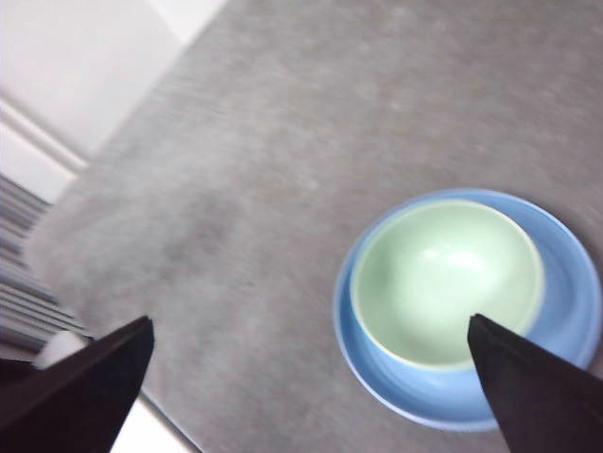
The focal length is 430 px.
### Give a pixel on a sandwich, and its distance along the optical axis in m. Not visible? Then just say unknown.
unknown

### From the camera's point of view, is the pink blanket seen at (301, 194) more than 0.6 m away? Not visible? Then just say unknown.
unknown

